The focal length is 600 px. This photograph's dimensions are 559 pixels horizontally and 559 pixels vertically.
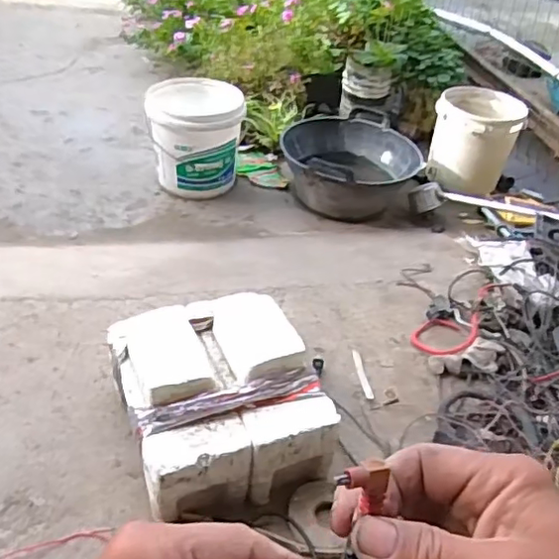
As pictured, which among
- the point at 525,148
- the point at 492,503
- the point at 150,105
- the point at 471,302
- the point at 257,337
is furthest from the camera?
the point at 525,148

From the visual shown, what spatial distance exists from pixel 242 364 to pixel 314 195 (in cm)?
72.2

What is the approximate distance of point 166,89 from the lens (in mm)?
1497

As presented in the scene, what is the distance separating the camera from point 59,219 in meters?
1.439

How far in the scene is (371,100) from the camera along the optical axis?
1.749 metres

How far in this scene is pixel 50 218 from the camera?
4.720ft

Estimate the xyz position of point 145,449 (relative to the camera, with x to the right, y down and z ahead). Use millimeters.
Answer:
(-169, 213, 751)

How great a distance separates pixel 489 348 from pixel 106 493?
684 millimetres

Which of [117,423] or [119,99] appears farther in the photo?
[119,99]

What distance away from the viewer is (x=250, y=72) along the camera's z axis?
70.13 inches

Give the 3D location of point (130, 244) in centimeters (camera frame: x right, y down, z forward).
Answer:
(-33.1, -7.8, 132.6)

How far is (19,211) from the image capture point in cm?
144.7

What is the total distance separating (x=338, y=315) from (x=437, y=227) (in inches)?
18.91

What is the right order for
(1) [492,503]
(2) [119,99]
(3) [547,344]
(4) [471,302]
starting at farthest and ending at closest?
(2) [119,99], (4) [471,302], (3) [547,344], (1) [492,503]

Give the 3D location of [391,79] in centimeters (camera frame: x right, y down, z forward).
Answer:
(33.1, -58.8, 176.3)

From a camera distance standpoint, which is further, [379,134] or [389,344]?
[379,134]

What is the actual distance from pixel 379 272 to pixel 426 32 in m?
0.880

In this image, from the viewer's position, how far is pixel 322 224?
1507 millimetres

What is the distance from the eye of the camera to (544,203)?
1.620m

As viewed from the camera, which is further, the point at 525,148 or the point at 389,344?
the point at 525,148

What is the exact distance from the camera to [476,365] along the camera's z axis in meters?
1.046

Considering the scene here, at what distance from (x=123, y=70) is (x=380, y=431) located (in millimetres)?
1697

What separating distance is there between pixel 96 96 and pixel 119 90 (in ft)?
0.293
